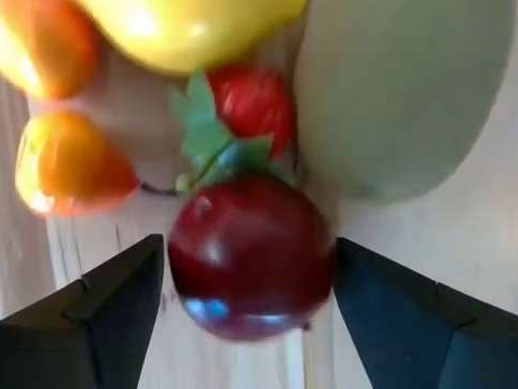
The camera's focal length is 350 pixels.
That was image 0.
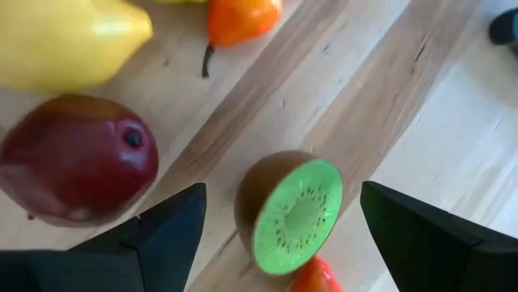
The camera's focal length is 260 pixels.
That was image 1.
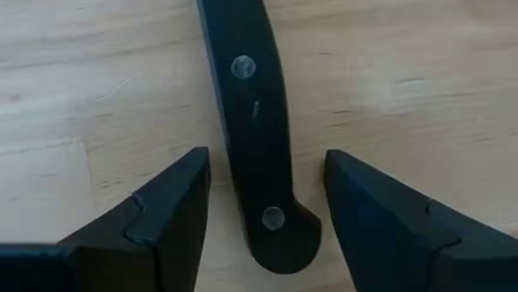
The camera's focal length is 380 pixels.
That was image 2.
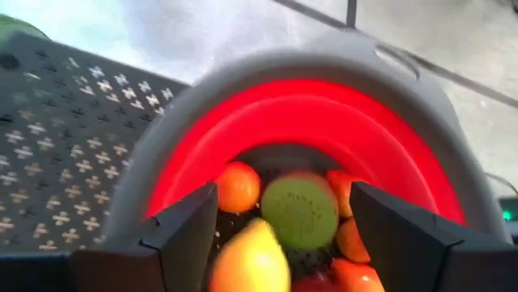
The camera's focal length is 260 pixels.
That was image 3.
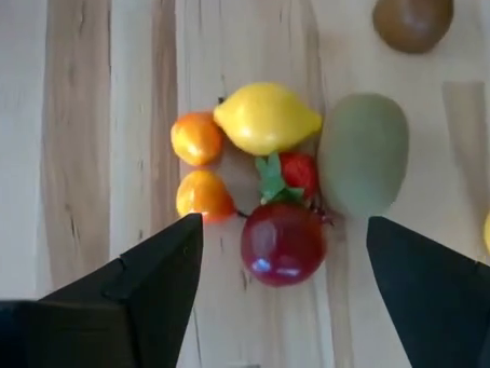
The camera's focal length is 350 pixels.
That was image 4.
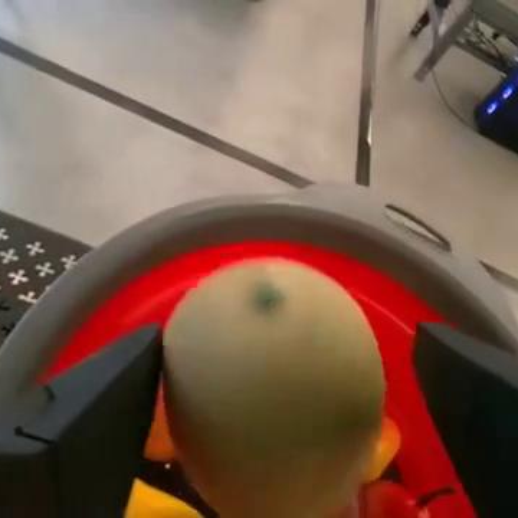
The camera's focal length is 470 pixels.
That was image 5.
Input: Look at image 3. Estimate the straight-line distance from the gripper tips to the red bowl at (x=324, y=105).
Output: 0.069 metres
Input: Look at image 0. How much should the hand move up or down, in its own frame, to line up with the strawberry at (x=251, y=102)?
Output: up by 0.047 metres
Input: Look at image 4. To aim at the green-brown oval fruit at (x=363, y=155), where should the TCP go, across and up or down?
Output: right by 0.046 metres, up by 0.003 metres
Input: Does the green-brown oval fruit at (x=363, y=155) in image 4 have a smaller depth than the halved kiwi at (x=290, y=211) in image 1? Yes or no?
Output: no
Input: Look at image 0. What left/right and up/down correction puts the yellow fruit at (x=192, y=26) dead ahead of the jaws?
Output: left by 0.016 metres, up by 0.065 metres
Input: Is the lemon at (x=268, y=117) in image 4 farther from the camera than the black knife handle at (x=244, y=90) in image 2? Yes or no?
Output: yes
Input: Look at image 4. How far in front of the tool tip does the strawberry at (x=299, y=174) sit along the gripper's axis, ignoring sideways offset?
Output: 0.089 metres
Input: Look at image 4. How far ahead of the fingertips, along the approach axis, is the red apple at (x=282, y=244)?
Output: 0.058 metres
